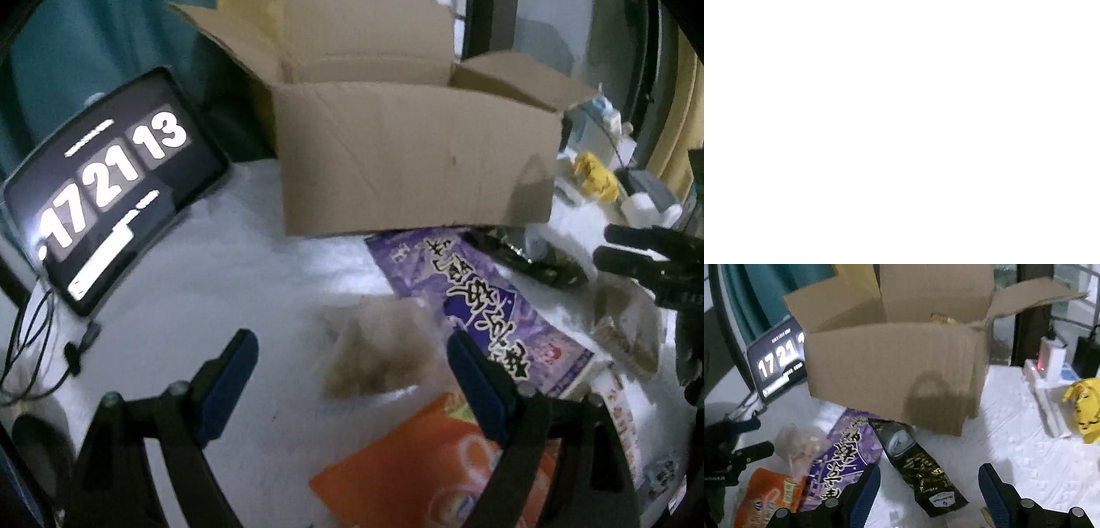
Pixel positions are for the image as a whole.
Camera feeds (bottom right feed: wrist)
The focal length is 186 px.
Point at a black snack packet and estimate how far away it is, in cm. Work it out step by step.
Location: (919, 467)
Endpoints: (901, 474), (928, 454)
Apparent size = sqrt((928 - 901)**2 + (474 - 454)**2) = 34 px
Actual size ~ 3.3 cm
Depth = focal length * actual size / apparent size = 186 * 3.3 / 34 = 18.1 cm
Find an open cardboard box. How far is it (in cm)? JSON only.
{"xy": [896, 370], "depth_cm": 19.0}
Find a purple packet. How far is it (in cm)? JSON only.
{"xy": [844, 458], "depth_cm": 20.2}
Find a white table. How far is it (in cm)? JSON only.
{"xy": [1022, 455], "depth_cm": 19.0}
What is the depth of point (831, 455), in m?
0.21
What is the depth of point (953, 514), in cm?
13.8
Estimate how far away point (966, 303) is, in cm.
32.4
